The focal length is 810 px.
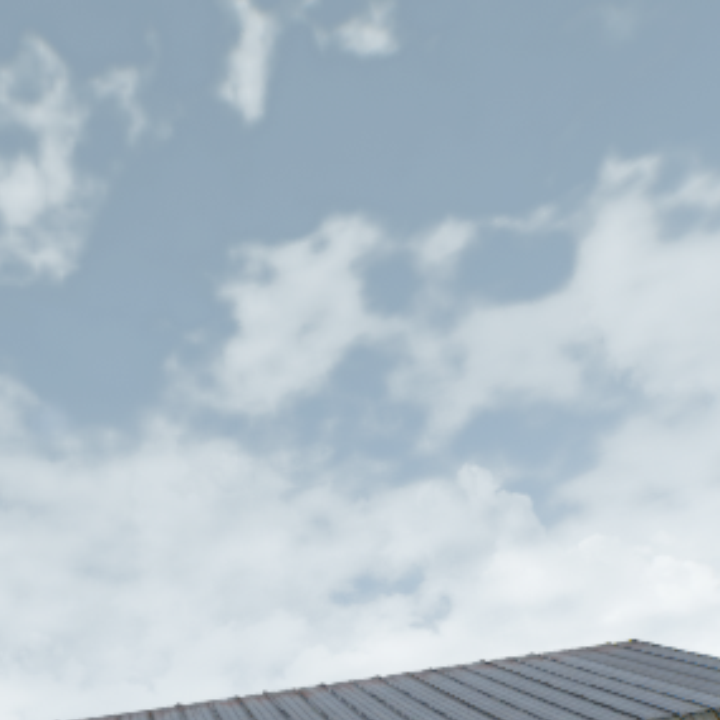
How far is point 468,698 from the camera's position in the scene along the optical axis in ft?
110

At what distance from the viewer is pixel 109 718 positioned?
3416 centimetres

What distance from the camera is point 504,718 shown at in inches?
1190

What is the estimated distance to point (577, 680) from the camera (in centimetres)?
3531

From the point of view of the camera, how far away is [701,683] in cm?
3368

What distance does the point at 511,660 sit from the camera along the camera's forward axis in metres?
40.7

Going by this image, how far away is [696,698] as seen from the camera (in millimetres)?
31433
